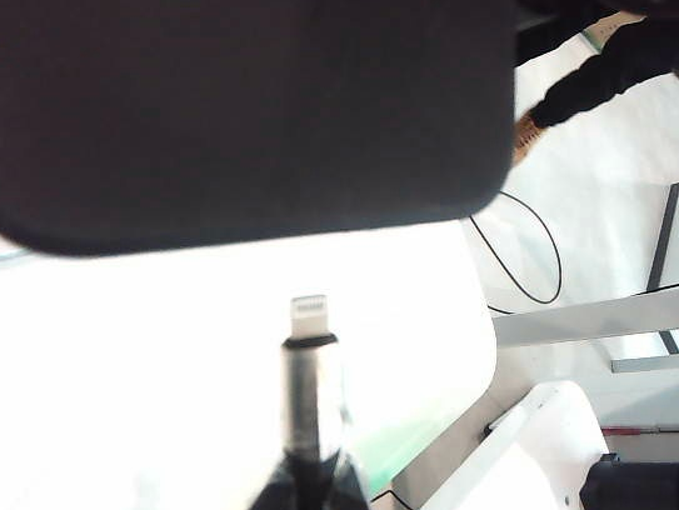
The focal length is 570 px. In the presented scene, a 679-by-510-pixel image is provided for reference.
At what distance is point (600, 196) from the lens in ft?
7.300

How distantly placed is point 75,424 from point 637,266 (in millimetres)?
2483

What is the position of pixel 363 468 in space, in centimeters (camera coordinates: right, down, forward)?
(1.4, 12.5, 33.4)

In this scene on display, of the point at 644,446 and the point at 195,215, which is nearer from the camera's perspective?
the point at 195,215

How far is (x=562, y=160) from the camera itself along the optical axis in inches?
81.15

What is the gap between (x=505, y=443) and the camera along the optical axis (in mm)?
341

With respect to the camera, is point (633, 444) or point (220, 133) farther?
point (633, 444)

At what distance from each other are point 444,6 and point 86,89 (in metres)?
0.052

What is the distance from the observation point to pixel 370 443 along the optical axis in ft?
1.124

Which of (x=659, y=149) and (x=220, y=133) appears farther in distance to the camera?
(x=659, y=149)

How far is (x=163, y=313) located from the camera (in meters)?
0.277

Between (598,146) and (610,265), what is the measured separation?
541mm

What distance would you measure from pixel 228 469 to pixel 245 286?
0.092 meters

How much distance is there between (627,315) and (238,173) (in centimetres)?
72.6

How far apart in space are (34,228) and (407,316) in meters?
0.343

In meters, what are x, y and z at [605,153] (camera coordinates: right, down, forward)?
(1.143, -0.438, 2.383)

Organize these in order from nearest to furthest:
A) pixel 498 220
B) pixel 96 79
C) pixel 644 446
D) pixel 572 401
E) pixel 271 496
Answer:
pixel 96 79 → pixel 271 496 → pixel 572 401 → pixel 644 446 → pixel 498 220

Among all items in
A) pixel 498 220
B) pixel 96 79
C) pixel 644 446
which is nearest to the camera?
pixel 96 79

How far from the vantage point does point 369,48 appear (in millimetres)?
80

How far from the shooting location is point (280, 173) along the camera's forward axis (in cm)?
7.6

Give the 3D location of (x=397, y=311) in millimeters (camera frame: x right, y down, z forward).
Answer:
(40, 39, 388)

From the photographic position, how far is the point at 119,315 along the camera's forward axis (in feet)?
0.860

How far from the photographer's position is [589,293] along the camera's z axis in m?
1.957
